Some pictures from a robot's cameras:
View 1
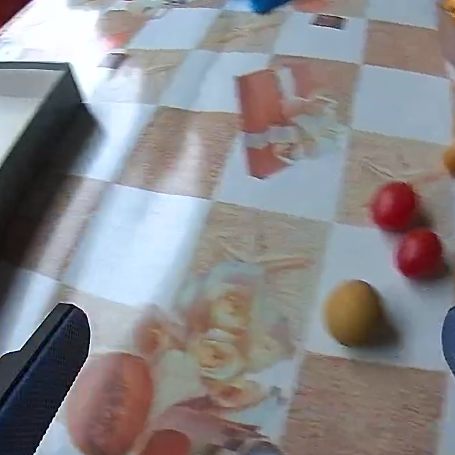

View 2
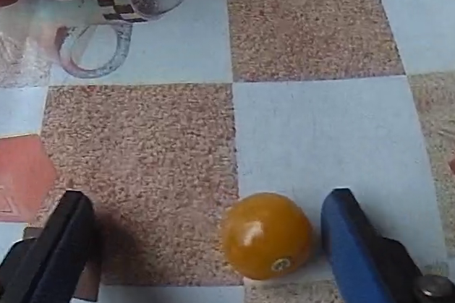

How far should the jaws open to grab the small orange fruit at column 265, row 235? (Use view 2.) Approx. 0.9 inches
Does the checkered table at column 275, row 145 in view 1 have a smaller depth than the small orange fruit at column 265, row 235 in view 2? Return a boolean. False
